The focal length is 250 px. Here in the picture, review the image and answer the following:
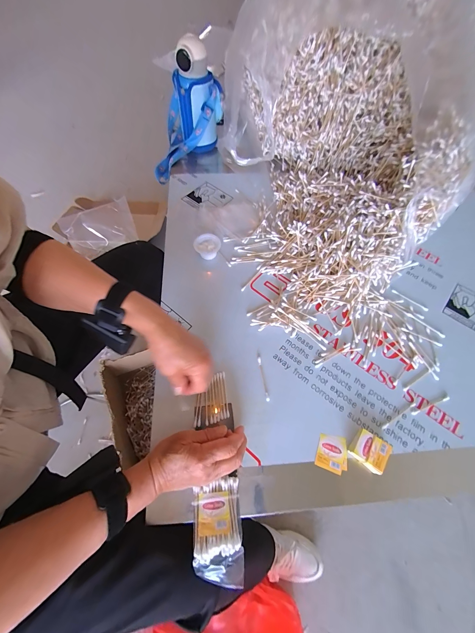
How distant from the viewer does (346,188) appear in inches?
20.92

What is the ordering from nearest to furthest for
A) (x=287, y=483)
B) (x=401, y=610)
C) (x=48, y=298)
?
1. (x=48, y=298)
2. (x=287, y=483)
3. (x=401, y=610)

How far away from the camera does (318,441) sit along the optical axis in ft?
1.253

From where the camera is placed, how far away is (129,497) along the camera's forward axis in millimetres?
284

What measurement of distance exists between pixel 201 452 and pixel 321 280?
361 mm

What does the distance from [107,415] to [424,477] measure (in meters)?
0.878

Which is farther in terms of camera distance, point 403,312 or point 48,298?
point 403,312

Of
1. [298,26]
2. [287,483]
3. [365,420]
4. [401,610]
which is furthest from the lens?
[401,610]

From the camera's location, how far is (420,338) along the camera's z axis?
458mm

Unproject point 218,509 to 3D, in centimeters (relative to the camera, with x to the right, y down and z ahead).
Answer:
(-2.4, 25.0, 32.3)

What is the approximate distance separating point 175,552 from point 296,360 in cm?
30.8

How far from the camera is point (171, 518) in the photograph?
0.335 metres

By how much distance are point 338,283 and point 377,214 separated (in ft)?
0.485

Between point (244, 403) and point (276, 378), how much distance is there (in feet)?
0.219

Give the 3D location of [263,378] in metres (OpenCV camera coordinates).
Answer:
(0.044, 0.104, 0.423)

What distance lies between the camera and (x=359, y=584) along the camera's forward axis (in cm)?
63.5

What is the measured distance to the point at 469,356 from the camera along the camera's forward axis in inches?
17.53

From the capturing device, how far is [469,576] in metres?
0.665

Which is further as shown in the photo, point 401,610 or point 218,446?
point 401,610

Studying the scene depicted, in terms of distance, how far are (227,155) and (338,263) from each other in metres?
0.388

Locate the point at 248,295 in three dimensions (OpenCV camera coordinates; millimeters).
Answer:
(23, -41, 496)

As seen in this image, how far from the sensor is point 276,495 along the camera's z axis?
34.7 centimetres

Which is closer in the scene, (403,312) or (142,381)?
(403,312)
